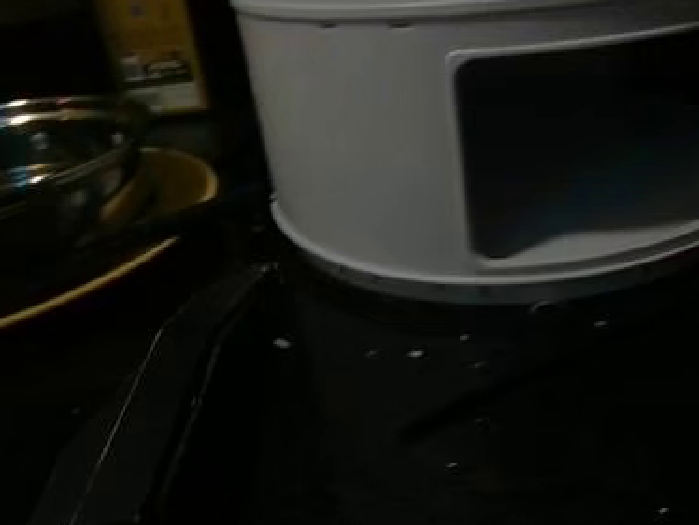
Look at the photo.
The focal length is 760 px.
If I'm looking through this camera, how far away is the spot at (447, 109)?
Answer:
The distance between the lens and the spot at (447, 109) is 24.8 cm.
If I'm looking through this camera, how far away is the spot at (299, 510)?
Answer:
The distance between the lens and the spot at (299, 510) is 21.4 cm.
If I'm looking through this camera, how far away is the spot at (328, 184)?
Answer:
The distance between the lens and the spot at (328, 184) is 29.7 cm.
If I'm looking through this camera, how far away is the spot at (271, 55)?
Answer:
The distance between the lens and the spot at (271, 55) is 29.4 cm.
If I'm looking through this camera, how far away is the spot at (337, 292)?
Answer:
The distance between the lens and the spot at (337, 292) is 31.4 cm.
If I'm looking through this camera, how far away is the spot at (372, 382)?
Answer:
The distance between the lens and the spot at (372, 382) is 25.8 cm.
